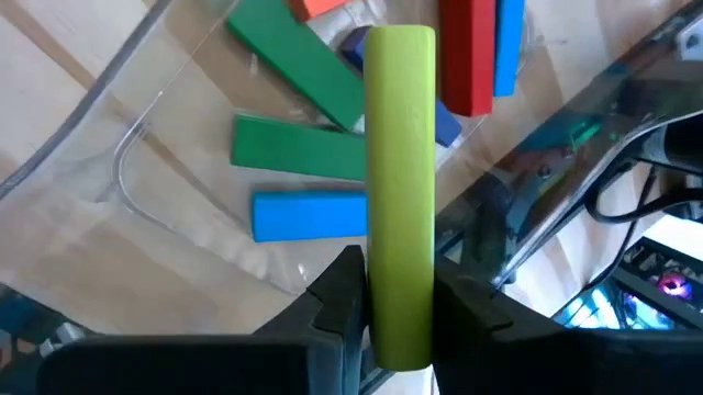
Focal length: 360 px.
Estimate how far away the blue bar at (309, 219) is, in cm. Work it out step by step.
True size ~ 2.6 cm
Edge pixels: (309, 192), (309, 239)
Size in pixels = 239 - 192 = 47 px
Depth = focal length * true size / size in pixels = 360 * 2.6 / 47 = 19.9 cm
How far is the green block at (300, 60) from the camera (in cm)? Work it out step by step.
True size ~ 2.2 cm
Edge pixels: (286, 76), (319, 40)
Size in pixels = sqrt((319 - 286)**2 + (76 - 40)**2) = 49 px
Depth = focal length * true size / size in pixels = 360 * 2.2 / 49 = 16.2 cm
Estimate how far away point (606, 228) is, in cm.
32.6
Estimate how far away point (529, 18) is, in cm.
21.6
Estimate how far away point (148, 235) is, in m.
0.185
